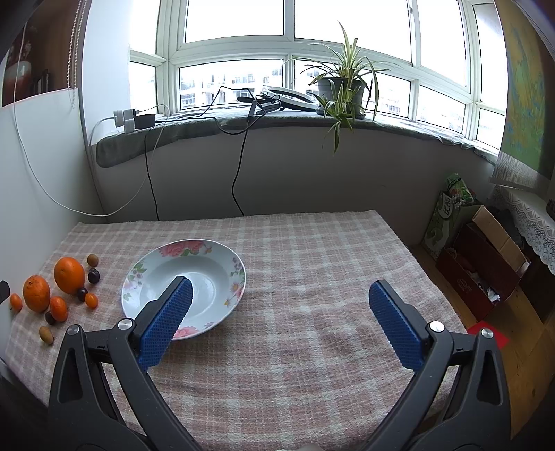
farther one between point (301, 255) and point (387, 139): point (387, 139)
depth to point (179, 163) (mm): 484
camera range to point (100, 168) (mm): 468
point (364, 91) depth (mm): 443
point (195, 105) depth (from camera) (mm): 1103
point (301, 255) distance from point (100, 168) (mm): 630
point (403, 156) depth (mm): 536
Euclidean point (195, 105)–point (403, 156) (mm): 1160
